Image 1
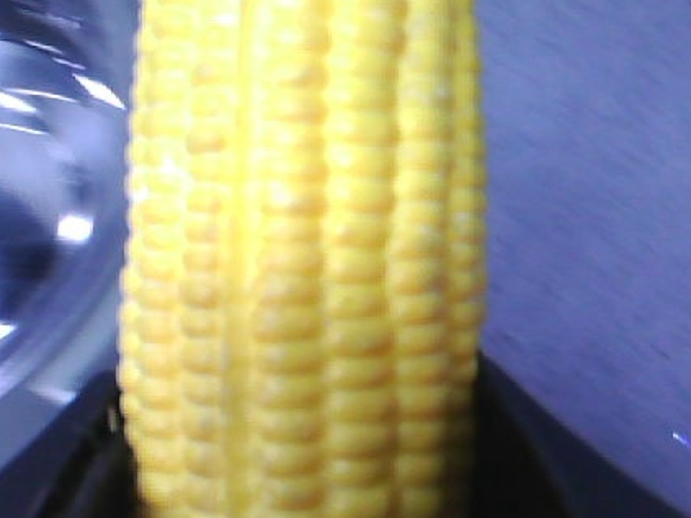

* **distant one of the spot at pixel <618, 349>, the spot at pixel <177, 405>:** The spot at pixel <618, 349>
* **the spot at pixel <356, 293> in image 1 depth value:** 86 mm
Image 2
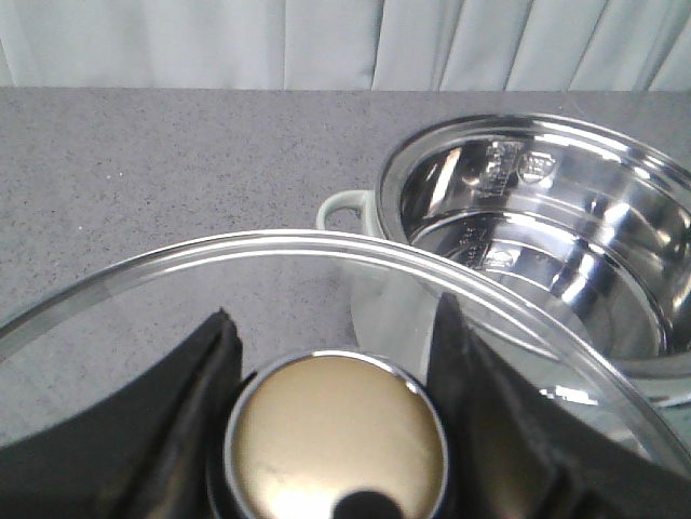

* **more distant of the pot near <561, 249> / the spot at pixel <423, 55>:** The spot at pixel <423, 55>
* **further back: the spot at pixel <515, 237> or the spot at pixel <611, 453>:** The spot at pixel <515, 237>
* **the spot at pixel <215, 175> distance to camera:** 545 mm
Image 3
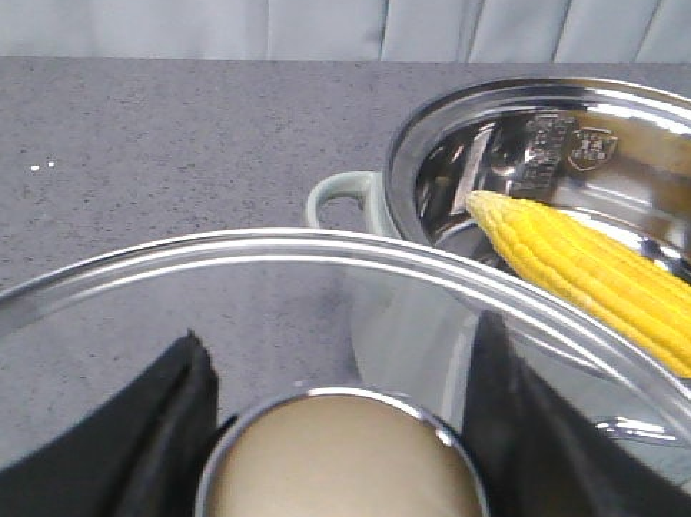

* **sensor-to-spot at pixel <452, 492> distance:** 96 mm
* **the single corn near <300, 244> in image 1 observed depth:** 84 mm
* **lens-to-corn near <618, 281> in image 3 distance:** 346 mm
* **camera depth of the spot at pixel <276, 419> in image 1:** 84 mm
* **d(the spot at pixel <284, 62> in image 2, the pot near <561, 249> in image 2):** 409 mm
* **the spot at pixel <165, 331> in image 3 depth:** 410 mm
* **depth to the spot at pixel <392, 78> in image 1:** 89 mm
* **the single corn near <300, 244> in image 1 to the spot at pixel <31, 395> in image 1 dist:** 167 mm
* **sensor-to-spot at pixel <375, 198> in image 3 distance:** 335 mm
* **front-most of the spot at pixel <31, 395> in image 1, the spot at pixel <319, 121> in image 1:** The spot at pixel <319, 121> in image 1
